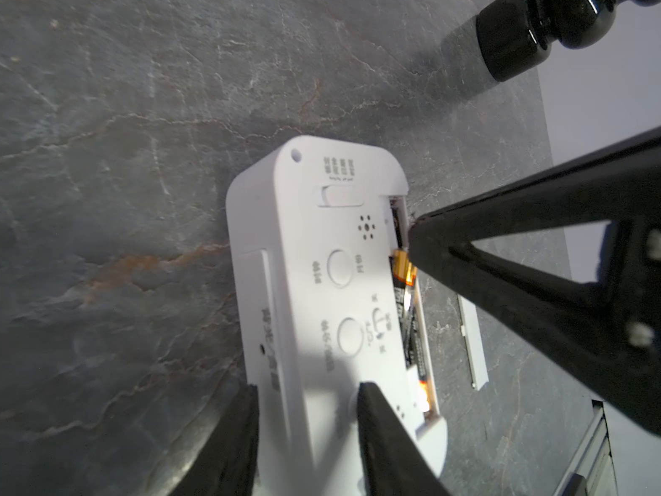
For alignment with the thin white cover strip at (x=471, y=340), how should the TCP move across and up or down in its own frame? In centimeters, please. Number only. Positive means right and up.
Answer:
14.5, -9.2
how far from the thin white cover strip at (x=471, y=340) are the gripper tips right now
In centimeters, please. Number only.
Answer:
20.8
